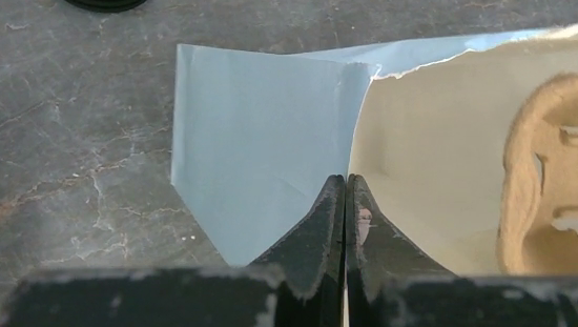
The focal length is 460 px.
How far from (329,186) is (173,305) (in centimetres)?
10.0

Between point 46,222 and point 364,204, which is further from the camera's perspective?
point 46,222

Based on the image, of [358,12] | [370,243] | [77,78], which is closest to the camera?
[370,243]

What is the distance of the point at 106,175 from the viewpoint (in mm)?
386

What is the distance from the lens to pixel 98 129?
0.388 metres

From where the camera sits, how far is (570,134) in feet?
0.628

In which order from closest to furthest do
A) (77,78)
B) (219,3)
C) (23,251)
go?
(23,251)
(77,78)
(219,3)

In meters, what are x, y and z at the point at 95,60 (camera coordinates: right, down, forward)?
(-0.158, -0.086, 0.394)

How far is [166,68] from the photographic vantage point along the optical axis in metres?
0.410

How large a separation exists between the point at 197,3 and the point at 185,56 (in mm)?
58

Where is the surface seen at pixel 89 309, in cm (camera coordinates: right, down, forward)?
(-1.4, 1.0, 3.5)

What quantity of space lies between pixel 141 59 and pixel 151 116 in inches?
1.99

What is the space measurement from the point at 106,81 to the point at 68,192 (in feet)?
0.307

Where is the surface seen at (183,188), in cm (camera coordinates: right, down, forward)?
(-8.6, 2.0, 39.6)

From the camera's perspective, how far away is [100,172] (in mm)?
385

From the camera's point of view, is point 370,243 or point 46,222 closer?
point 370,243

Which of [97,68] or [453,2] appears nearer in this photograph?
[97,68]

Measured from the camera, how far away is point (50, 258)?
367 mm

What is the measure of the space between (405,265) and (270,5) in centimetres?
41.3

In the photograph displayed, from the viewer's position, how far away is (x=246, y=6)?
1.451ft

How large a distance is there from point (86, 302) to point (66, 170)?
37.5 cm

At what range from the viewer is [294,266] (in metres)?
0.081

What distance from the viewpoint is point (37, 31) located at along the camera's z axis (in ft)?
1.255
